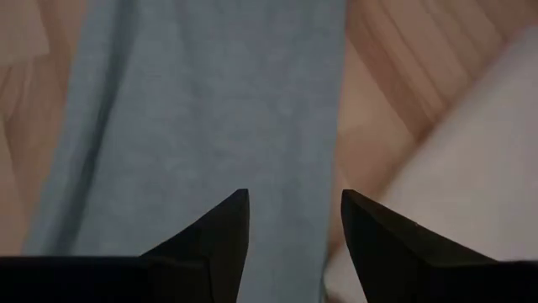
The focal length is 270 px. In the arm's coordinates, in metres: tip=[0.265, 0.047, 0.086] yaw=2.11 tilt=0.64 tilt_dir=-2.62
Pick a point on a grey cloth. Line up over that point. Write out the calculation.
Grey cloth: at (203, 108)
Where the gripper would land: (283, 213)
Gap right in the picture ~ -0.063 m
Gap up in the picture ~ 0.081 m
Picture right, in the arm's axes = (cos(yaw), sin(yaw)) = (cos(2.11), sin(2.11)) = (-0.513, 0.858)
Picture up, in the arm's axes = (-sin(yaw), cos(yaw)) = (-0.858, -0.513)
Move = gap right * picture right + gap up * picture up = -0.063 * (-0.513, 0.858) + 0.081 * (-0.858, -0.513) = (-0.037, -0.096) m
New position = tip + move = (0.265, 0.047) + (-0.037, -0.096) = (0.228, -0.049) m
Distance to move = sqrt((-0.037)**2 + (-0.096)**2) = 0.103 m
Lined up before the move (within 0.02 m)? 0.103 >= 0.02, so no
